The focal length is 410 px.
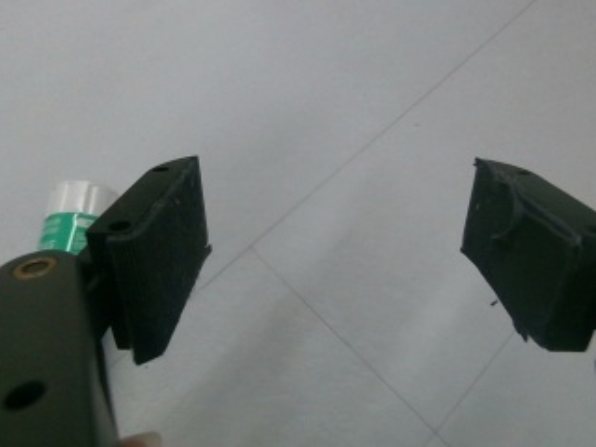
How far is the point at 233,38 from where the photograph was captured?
215 millimetres

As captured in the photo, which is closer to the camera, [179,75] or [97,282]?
[97,282]

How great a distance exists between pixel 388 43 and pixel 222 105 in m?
0.091

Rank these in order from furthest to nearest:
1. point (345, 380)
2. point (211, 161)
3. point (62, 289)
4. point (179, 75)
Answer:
point (179, 75)
point (211, 161)
point (345, 380)
point (62, 289)

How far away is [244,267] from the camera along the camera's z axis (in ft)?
0.520

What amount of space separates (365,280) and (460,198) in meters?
0.054

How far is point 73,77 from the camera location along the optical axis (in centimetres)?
21.0

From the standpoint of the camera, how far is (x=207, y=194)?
0.571ft

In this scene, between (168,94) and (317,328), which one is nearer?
(317,328)

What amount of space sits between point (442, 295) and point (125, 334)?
111 mm

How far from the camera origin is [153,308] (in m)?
0.079

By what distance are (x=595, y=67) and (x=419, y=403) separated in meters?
0.182

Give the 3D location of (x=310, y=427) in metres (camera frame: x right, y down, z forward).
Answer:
(0.004, 0.067, 0.132)

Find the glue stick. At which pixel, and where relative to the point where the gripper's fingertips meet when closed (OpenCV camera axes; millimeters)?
[73,211], offset (-88, 0, 39)

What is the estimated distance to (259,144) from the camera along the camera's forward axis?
0.184 m

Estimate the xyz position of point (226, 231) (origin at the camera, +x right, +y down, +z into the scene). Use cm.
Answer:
(-2.9, 0.3, 16.6)

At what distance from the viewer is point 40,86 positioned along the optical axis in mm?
208

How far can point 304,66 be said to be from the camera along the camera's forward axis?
0.668 feet
